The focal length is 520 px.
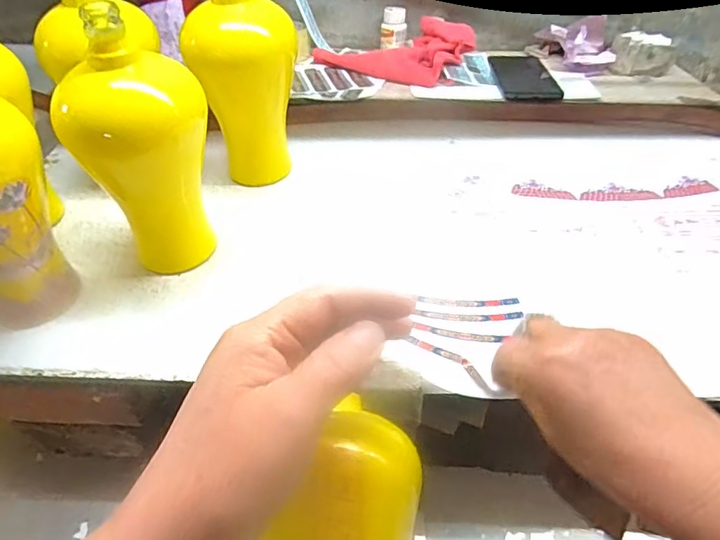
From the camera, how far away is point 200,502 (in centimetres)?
18.0

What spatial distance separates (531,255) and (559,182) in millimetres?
113

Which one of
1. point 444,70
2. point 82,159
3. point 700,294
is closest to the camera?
point 82,159

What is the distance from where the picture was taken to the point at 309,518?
10.42 inches

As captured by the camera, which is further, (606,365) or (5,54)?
(5,54)

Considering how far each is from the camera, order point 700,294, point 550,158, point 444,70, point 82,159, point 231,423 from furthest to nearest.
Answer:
point 444,70
point 550,158
point 700,294
point 82,159
point 231,423

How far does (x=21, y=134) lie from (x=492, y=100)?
514 millimetres

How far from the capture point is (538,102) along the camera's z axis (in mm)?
647

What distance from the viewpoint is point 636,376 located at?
0.870 feet

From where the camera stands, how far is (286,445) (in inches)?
7.43

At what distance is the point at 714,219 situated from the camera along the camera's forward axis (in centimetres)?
49.4

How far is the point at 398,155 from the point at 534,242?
0.624 feet

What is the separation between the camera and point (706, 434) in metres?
0.245

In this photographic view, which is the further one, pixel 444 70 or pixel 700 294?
pixel 444 70

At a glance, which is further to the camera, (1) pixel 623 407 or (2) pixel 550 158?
(2) pixel 550 158

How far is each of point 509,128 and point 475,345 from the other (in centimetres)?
33.7

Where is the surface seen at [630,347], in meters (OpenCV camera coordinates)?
(0.145, 0.042, 0.278)

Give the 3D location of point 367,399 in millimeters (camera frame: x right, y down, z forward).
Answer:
(5, 84, 337)

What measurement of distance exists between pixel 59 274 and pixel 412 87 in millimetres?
473

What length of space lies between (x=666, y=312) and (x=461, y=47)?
460 mm

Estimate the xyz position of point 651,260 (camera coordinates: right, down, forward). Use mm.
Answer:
(257, -8, 457)

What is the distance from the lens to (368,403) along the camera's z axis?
0.337m

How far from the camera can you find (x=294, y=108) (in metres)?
0.635
